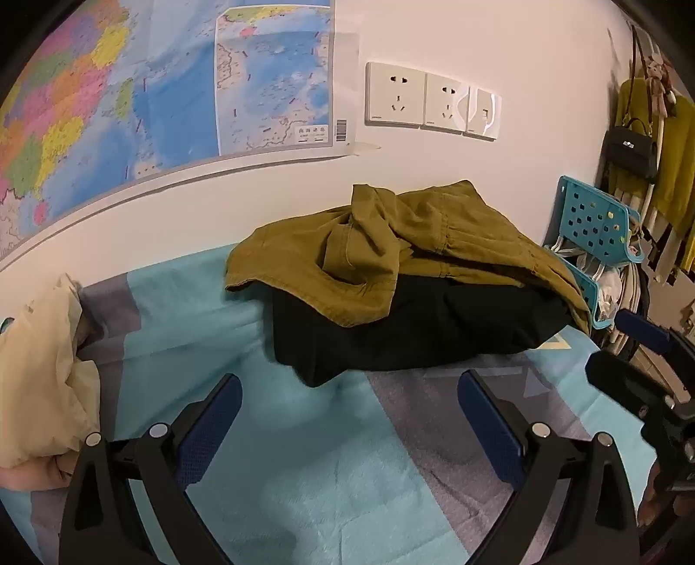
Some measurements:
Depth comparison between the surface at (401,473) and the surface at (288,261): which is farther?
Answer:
the surface at (288,261)
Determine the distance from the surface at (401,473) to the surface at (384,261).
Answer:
~6.5 inches
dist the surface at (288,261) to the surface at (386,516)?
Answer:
~8.9 inches
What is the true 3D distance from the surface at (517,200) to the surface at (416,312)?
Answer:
~17.1 inches
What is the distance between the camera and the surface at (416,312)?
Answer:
~9.0 inches
